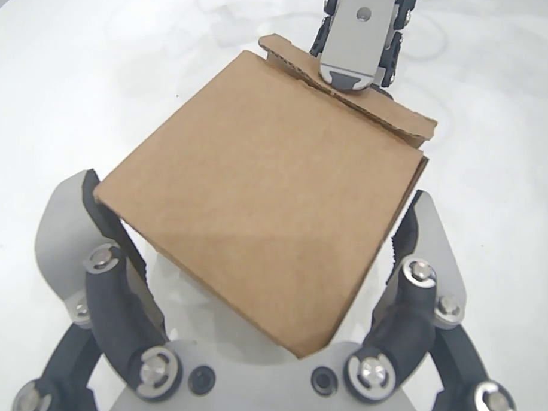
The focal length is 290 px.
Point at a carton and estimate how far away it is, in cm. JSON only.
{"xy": [261, 194], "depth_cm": 9.3}
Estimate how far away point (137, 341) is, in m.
0.064
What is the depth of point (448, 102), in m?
0.224
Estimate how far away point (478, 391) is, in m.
0.061
